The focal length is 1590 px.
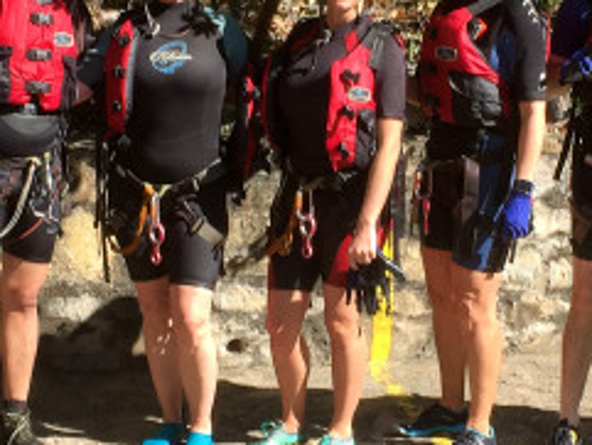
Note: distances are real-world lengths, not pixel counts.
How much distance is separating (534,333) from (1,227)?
305 centimetres

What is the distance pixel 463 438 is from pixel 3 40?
2.37 meters

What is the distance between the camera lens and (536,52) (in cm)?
594

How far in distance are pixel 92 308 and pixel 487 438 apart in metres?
2.14

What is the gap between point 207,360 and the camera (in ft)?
20.3

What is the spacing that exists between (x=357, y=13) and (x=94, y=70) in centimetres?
104

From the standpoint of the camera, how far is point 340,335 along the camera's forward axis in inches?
245

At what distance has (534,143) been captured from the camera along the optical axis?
5966 millimetres

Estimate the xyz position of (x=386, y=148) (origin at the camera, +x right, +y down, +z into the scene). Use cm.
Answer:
(34, -28, 600)

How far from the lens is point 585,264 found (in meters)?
6.27

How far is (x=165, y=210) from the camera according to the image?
6.13 m

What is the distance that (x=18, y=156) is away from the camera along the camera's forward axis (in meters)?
6.06

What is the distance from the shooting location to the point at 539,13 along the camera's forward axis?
6.03 metres

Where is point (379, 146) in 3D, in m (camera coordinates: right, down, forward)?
(0.32, -0.29, 6.02)

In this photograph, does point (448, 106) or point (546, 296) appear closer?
point (448, 106)

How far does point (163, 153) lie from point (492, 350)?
1496 millimetres

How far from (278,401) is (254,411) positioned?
22cm

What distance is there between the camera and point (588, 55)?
19.9 ft

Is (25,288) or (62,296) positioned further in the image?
(62,296)

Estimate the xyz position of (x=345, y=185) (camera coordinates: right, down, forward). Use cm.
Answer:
(19, -14, 609)
